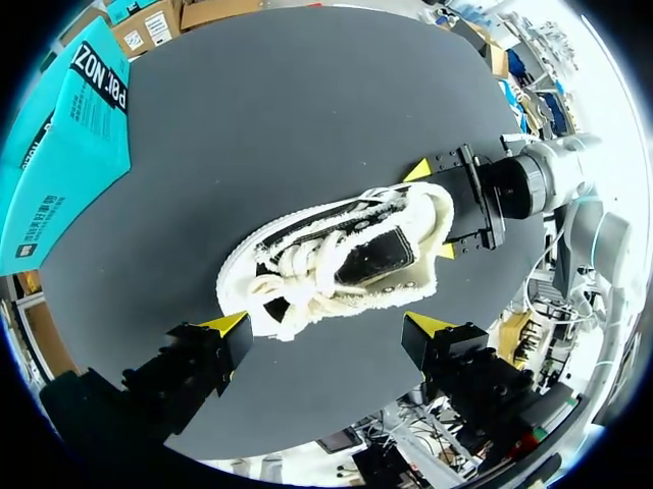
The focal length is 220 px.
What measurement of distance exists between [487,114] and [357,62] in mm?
311

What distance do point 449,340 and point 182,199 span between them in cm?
24.9

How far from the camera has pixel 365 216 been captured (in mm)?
161

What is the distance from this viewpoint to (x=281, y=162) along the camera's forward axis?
0.21 meters

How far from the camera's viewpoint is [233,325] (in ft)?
0.29

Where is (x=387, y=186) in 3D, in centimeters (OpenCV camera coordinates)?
(7.0, -6.2, 24.7)

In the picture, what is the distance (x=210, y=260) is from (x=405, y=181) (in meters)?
0.23

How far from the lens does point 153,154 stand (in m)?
0.17

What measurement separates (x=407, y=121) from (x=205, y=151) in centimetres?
25.9

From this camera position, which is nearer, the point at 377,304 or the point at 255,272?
the point at 377,304

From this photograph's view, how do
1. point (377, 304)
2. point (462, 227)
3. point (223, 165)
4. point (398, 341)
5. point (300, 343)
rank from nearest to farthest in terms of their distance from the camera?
point (377, 304) → point (223, 165) → point (300, 343) → point (398, 341) → point (462, 227)

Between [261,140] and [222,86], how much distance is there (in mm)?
100

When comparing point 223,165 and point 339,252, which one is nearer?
point 339,252

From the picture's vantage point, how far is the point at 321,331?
23.2 centimetres

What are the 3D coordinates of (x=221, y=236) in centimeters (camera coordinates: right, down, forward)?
(-10.9, -0.2, 20.2)

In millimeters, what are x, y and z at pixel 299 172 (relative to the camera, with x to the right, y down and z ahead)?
(-31, -70, 220)

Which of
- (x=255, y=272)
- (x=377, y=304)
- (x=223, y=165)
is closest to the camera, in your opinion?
(x=377, y=304)

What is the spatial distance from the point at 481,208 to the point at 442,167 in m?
0.07

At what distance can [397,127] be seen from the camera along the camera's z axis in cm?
24.9

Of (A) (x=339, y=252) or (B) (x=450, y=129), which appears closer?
(A) (x=339, y=252)

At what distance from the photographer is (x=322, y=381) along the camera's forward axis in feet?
0.77

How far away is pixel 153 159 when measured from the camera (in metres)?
0.17

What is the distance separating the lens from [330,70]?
0.22 m
